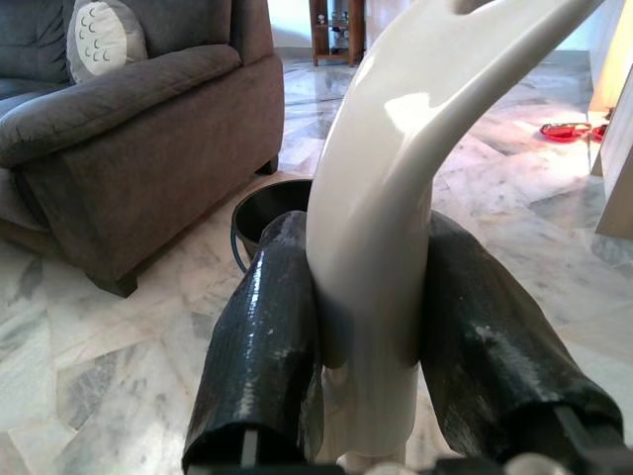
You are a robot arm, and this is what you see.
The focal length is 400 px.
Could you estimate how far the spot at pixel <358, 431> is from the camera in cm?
about 9.0 centimetres

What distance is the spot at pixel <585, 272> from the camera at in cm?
about 96.3 centimetres

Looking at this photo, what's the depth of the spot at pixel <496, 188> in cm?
about 129.2 centimetres

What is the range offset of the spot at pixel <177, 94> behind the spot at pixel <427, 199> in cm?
about 90.8 centimetres

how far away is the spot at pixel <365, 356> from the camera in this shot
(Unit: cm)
about 7.3 centimetres

